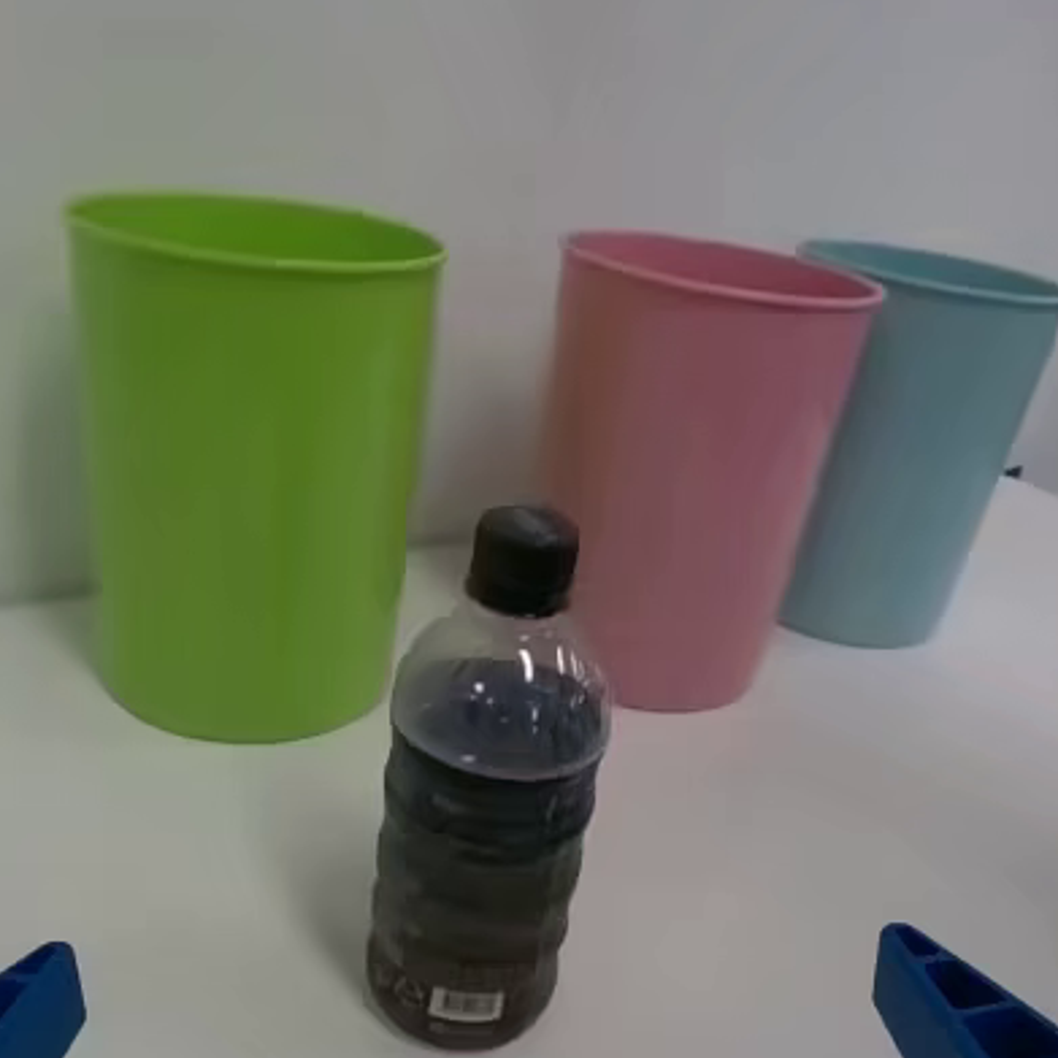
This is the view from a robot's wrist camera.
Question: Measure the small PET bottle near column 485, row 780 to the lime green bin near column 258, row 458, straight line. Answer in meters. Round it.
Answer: 0.20 m.

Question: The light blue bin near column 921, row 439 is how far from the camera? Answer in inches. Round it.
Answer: 24 in.

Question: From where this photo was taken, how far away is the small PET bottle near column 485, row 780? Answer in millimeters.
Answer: 307 mm.

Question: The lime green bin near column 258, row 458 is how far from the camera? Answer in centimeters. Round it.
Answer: 43 cm.

